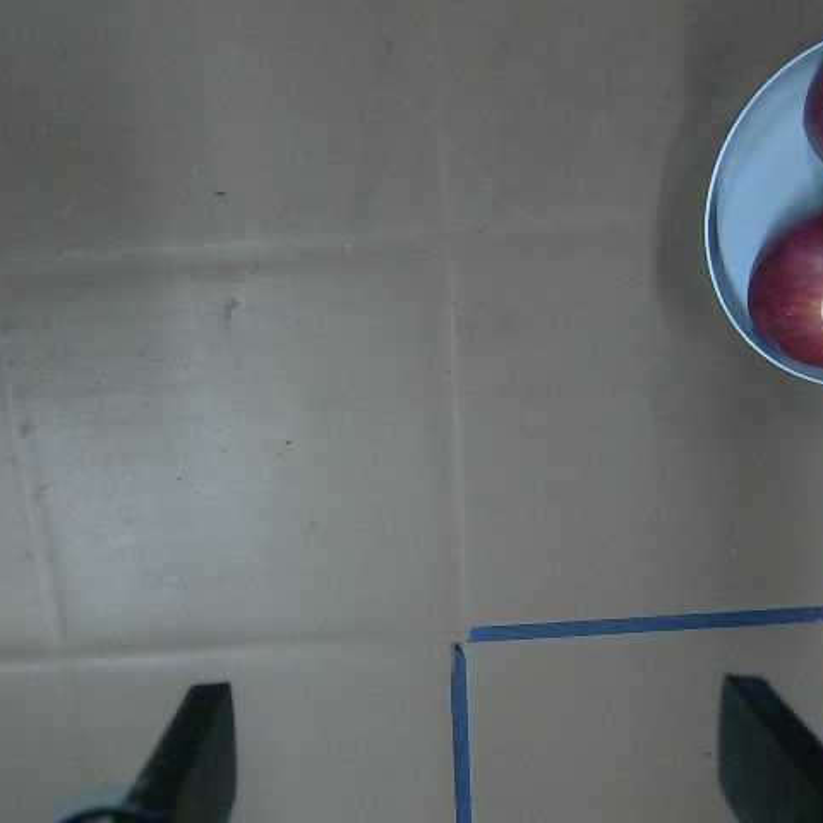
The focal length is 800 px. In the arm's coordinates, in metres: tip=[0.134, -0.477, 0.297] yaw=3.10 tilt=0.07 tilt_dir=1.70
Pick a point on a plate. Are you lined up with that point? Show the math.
Plate: pixel (770, 180)
Going straight down, the gripper lands at: (432, 427)
Error right in the image ≈ 0.181 m
Error up in the image ≈ 0.131 m
Image right, in the arm's axes = (cos(yaw), sin(yaw)) = (cos(3.10), sin(3.10)) = (-0.999, 0.042)
Image up, in the arm's axes = (-sin(yaw), cos(yaw)) = (-0.042, -0.999)
Move = error right × image right + error up × image up = 0.181 × (-0.999, 0.042) + 0.131 × (-0.042, -0.999) = (-0.186, -0.123) m
New position = tip + move = (0.134, -0.477) + (-0.186, -0.123) = (-0.052, -0.600) m
Distance to move = √((-0.186)² + (-0.123)²) = 0.223 m
Lined up (within 0.02 m)? 0.223 ≥ 0.02, so no
